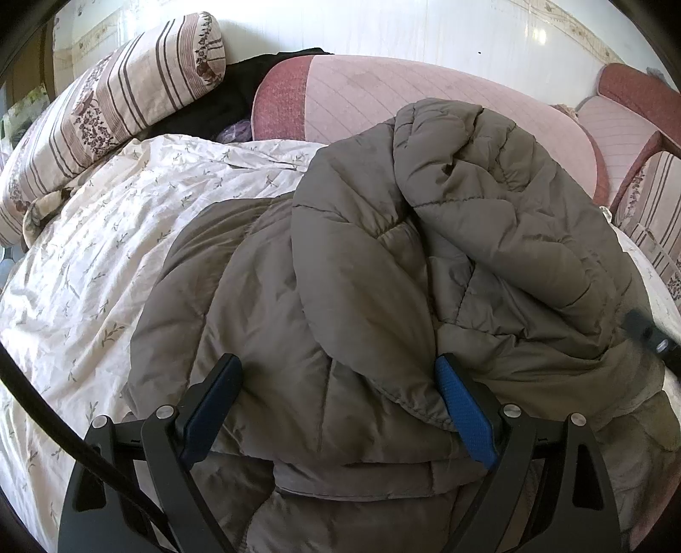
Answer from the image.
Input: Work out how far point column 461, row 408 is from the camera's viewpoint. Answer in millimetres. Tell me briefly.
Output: Roughly 77 mm.
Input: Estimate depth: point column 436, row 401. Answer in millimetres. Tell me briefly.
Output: About 88 mm from the camera.
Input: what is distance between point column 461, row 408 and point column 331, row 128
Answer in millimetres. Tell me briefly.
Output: That's roughly 390 mm.
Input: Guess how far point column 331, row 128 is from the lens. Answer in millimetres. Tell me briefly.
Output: Close to 345 mm.
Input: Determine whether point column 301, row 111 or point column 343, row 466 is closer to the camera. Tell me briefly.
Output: Point column 343, row 466 is closest.
